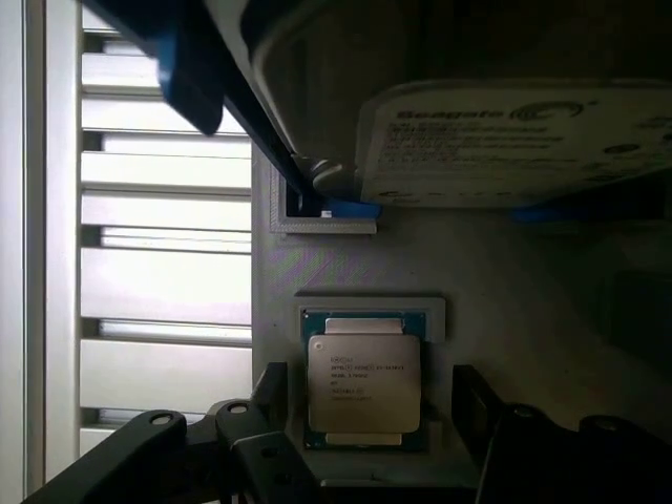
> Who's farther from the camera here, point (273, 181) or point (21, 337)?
point (21, 337)
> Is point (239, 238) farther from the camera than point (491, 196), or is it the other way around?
point (239, 238)
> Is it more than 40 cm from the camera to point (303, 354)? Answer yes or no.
No
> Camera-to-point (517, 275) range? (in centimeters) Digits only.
16.2
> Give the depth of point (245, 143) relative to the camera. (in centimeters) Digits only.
17.0
